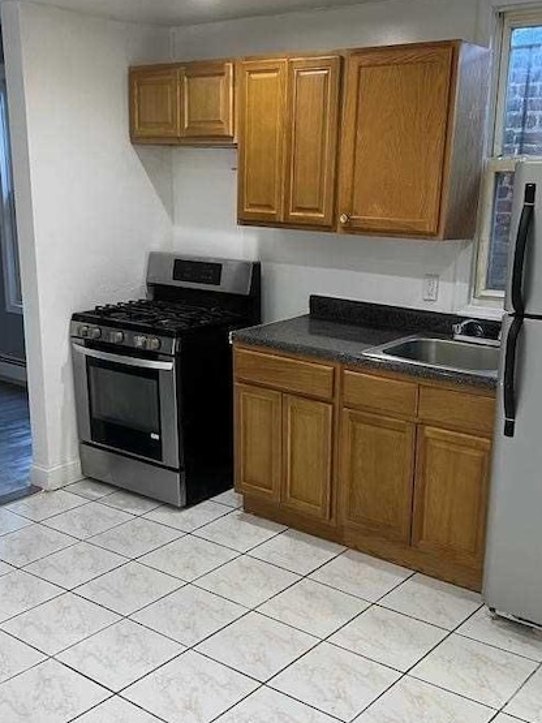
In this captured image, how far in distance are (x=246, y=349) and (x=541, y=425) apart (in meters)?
1.47

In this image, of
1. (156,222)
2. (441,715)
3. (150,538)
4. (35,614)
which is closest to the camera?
(441,715)

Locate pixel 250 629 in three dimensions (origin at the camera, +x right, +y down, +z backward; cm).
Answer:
(-7, 98, -290)

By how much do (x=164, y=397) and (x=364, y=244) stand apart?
3.97ft

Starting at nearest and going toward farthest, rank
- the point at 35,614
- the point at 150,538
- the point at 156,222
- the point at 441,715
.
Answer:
the point at 441,715
the point at 35,614
the point at 150,538
the point at 156,222

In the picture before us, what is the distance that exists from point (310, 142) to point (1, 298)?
3.45 metres

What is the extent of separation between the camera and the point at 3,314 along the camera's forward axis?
627 centimetres

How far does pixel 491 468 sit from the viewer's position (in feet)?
9.68

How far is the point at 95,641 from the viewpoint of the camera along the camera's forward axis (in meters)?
2.83

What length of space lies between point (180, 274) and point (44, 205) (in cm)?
81

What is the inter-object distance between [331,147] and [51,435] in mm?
2016

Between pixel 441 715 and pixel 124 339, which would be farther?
pixel 124 339

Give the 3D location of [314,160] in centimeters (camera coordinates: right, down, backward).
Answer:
(20, -89, -366)

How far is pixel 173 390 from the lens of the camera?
381 centimetres

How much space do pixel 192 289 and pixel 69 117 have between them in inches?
41.2

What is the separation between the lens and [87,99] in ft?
13.6

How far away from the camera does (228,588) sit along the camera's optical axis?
3211 mm

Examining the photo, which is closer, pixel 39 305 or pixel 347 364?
pixel 347 364

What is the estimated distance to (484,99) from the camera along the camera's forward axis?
3.42 meters

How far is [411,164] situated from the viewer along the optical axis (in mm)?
3373

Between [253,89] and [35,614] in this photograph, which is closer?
[35,614]

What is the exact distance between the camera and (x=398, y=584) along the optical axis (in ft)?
10.7

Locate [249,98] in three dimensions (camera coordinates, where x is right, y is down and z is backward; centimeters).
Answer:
(-10, -122, -383)
